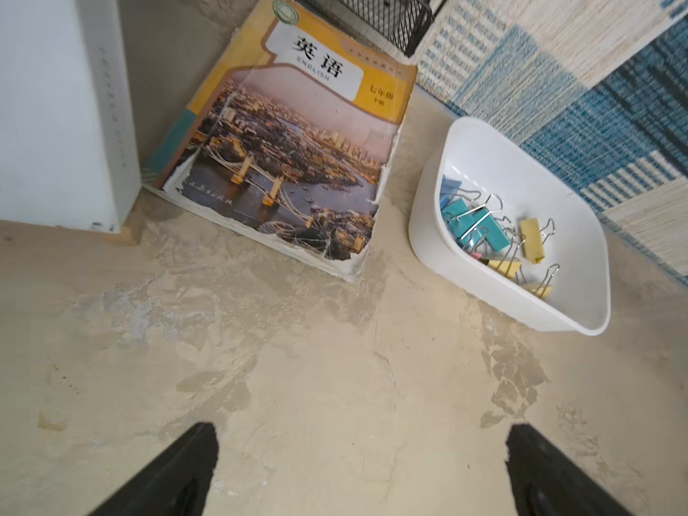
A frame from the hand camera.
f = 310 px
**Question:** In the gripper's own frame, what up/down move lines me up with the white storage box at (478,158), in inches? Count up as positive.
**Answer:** 1.3

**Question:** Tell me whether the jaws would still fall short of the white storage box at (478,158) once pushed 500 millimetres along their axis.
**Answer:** no

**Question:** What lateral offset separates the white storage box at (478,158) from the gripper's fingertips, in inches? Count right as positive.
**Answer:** 5.0

